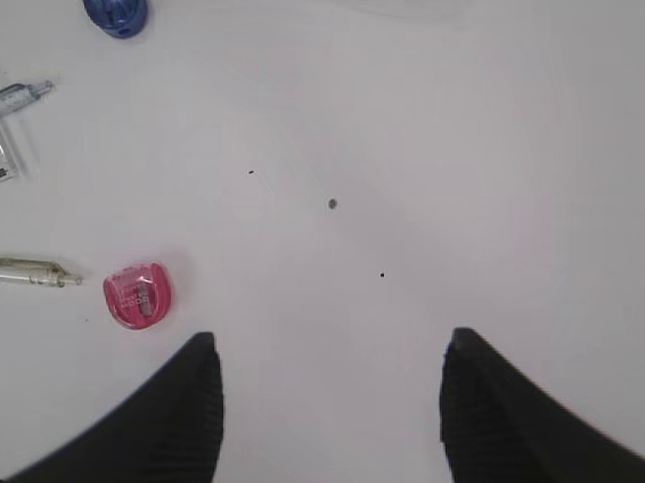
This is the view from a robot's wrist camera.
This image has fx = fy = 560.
Which direction and how far sideways to align the fingertips with the pink pencil sharpener located at 138,293? A rough figure will do. 12 centimetres to the left
In the approach direction, what's the distance between the fingertips and the blue sharpener located at 115,2? A rough figure will do. 29 centimetres
sideways offset the blue sharpener located at 115,2 vs gripper
A rough figure will do. 13 centimetres to the left
How far does the arm still need to advance before the fingertips are even with the pink pencil sharpener located at 138,293? A rough figure will do. 21 centimetres
